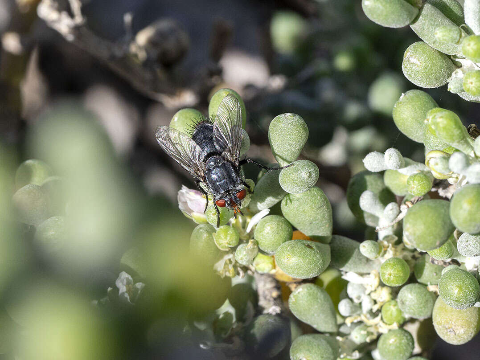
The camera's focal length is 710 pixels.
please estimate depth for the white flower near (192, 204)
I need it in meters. Around 0.068 meters.
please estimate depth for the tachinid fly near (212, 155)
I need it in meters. Around 0.076 meters.
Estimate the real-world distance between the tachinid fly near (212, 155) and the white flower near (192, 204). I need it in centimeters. Around 1.0 centimeters.
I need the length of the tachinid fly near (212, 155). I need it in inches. Around 0.4 inches.
